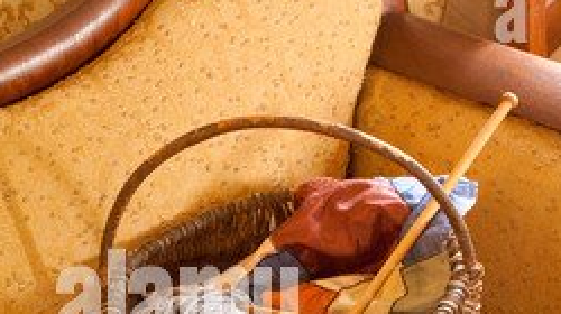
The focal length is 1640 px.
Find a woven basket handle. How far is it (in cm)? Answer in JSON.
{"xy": [286, 126], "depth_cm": 141.9}
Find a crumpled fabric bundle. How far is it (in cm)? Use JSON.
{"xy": [355, 256], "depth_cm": 158.6}
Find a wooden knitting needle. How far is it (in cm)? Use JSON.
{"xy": [418, 227], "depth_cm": 150.0}
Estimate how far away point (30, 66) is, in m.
1.563
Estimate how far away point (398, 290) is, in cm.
150.3
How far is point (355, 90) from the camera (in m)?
1.763
